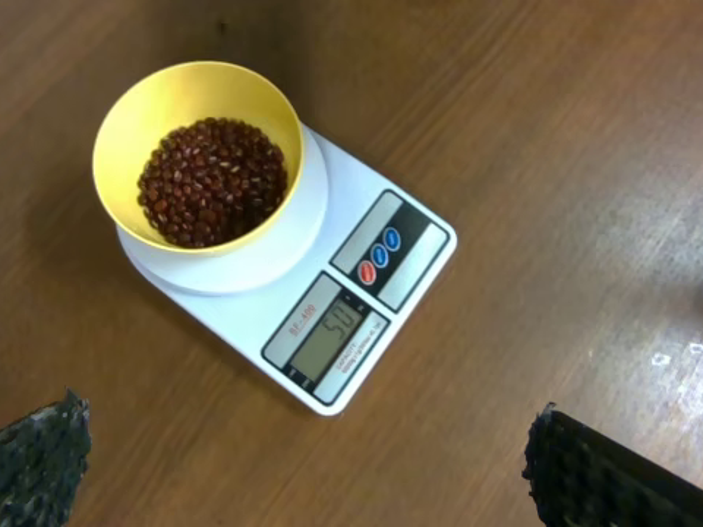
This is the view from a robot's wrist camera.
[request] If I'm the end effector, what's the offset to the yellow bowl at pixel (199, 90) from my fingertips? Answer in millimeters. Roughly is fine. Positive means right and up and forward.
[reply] (-73, 39, 245)
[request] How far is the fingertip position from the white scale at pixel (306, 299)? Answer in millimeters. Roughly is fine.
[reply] 213
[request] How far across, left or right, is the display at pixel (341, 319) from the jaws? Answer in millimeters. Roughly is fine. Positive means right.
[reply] 17
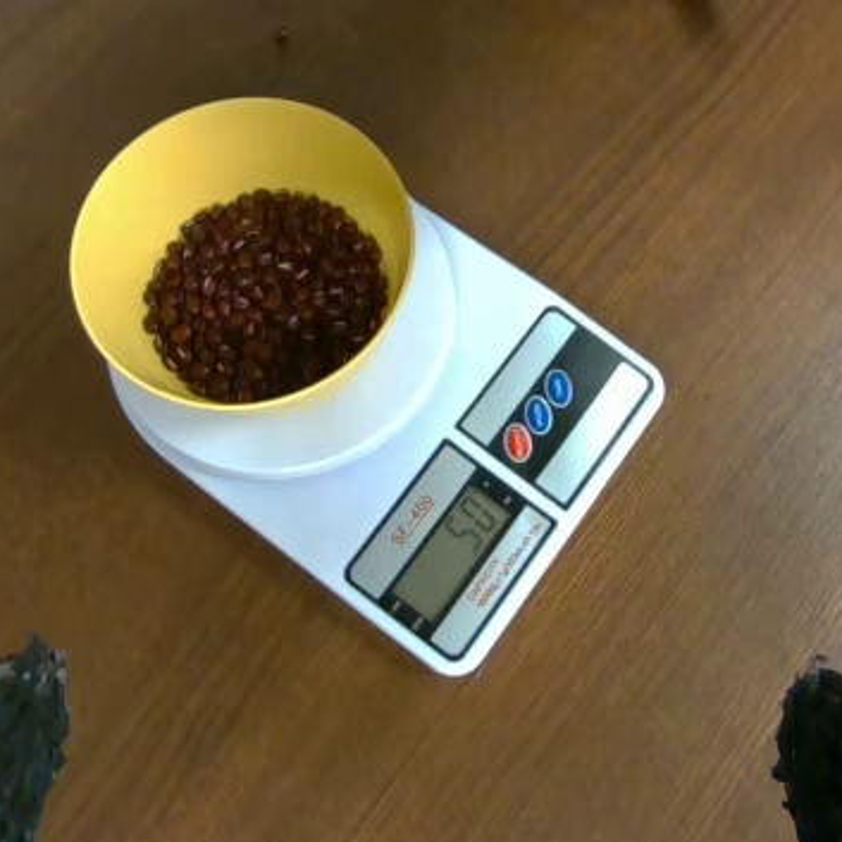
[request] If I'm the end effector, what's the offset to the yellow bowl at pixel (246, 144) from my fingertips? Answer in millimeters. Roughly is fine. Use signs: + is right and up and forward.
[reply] (-73, 40, 246)
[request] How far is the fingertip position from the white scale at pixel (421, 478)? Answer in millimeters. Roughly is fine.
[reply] 213
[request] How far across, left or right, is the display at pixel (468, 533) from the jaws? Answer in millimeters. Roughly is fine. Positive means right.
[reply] 13
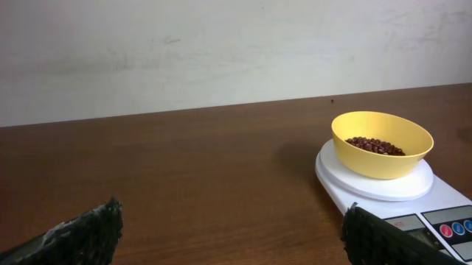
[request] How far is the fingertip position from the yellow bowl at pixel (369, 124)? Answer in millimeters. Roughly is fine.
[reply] 349
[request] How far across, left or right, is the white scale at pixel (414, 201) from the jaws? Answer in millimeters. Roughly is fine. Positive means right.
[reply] 217
